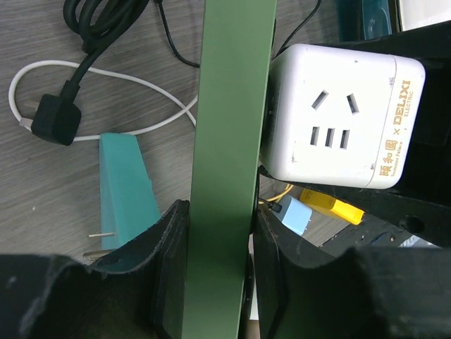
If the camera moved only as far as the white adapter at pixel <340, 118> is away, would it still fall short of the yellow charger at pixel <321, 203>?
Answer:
yes
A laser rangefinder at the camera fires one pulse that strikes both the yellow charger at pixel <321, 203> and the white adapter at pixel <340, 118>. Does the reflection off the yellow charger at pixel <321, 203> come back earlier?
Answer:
no
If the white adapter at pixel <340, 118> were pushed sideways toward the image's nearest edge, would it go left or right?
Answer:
right
